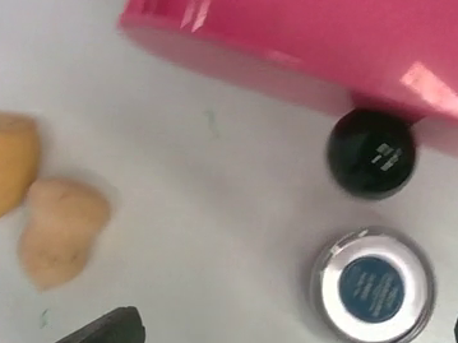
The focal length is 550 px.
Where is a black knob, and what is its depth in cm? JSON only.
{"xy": [370, 144], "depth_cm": 17.6}
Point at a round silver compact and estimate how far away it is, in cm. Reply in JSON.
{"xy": [374, 282], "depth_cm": 27.9}
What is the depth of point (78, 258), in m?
0.267
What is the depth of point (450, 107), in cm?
19.5
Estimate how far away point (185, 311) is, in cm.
29.1
